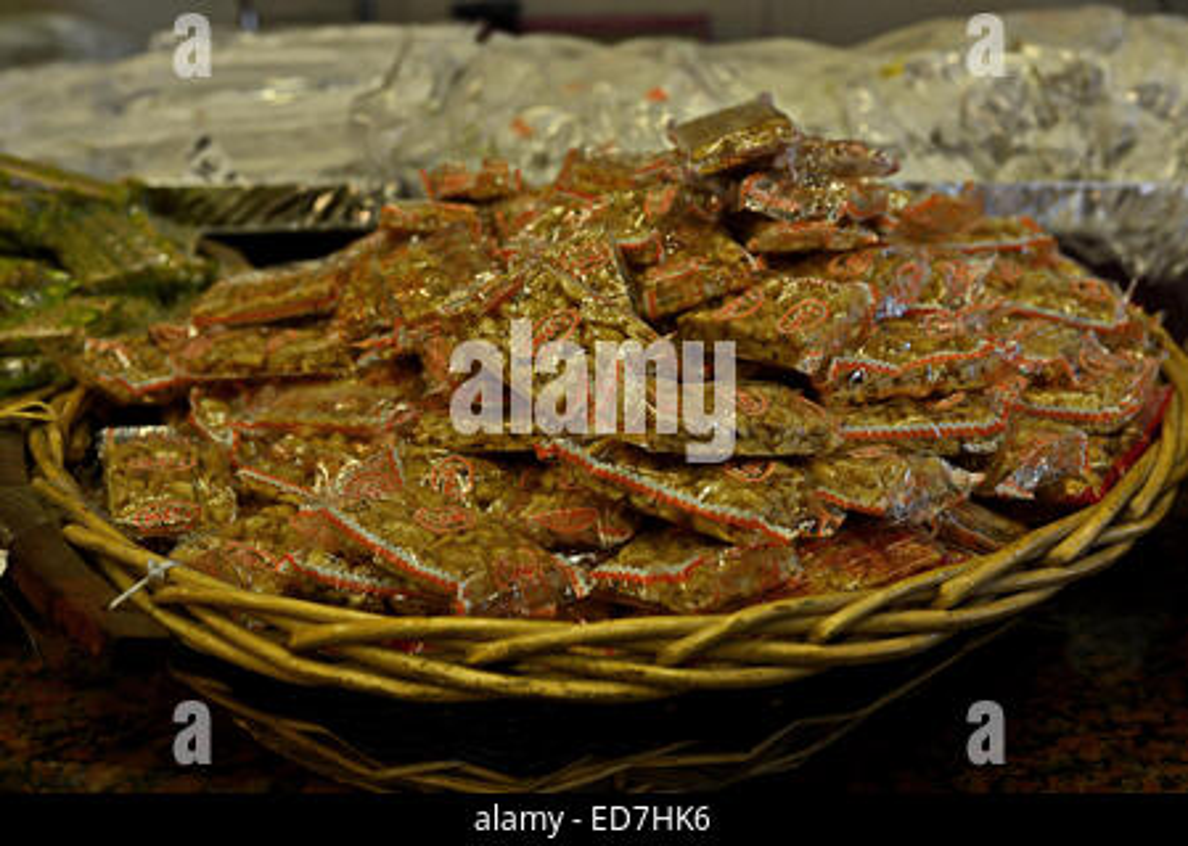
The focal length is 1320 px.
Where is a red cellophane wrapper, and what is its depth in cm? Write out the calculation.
Location: (705, 493)
Edge pixels: (538, 453), (840, 519)
Apparent span = √((840 − 538)² + (519 − 453)²) = 309 px
Real span ≈ 13.0 cm
Distance = focal length × real span / apparent span = 1320 × 13.0 / 309 = 55.5 cm
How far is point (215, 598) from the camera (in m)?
0.54
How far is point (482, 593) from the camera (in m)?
0.55
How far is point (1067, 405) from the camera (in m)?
0.66
